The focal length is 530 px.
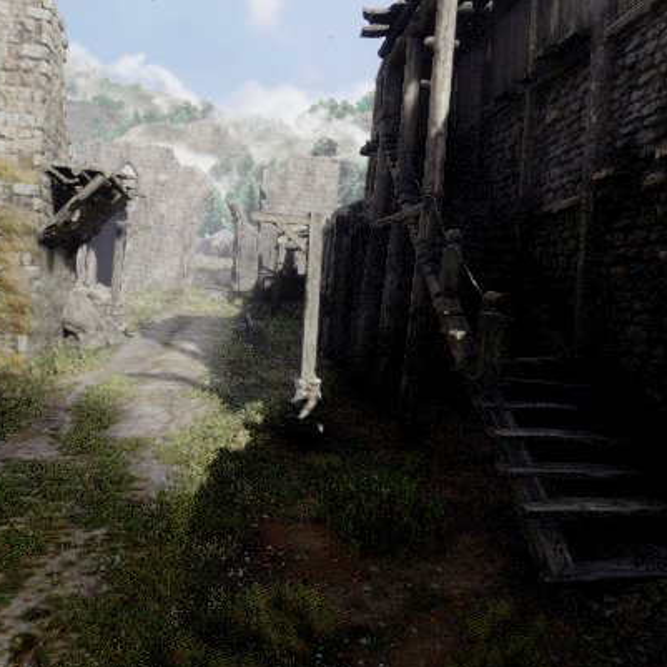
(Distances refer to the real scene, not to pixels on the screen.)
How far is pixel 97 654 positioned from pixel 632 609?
17.0 feet

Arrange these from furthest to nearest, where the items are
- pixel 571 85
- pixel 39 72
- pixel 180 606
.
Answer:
pixel 39 72
pixel 571 85
pixel 180 606

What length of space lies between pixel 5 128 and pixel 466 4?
45.2ft

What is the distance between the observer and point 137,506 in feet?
25.1

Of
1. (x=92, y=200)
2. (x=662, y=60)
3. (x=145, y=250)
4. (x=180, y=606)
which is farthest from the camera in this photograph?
(x=145, y=250)

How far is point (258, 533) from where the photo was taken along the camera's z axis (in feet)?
24.1

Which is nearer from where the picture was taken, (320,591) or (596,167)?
(320,591)

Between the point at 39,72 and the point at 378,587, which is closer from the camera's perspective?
the point at 378,587

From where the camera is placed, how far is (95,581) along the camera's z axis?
19.2ft

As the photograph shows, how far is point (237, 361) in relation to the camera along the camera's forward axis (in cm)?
1849

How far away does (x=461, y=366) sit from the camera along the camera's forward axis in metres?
8.79

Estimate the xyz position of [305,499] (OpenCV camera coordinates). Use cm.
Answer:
(-43, 242, 820)

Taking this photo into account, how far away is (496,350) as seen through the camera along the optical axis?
8.15 metres

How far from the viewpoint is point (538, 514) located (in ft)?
21.7

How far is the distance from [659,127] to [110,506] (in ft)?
31.4

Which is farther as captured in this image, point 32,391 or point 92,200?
point 92,200

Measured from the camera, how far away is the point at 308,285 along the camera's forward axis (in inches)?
444

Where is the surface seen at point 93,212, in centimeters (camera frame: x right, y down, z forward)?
(-852, -435, 1837)

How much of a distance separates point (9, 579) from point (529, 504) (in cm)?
589

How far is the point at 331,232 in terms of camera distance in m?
22.9

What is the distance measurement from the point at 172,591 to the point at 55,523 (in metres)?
2.42

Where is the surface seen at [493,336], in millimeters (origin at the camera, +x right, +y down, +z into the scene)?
(2396, 15, 8118)

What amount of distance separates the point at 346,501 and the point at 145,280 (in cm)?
3534
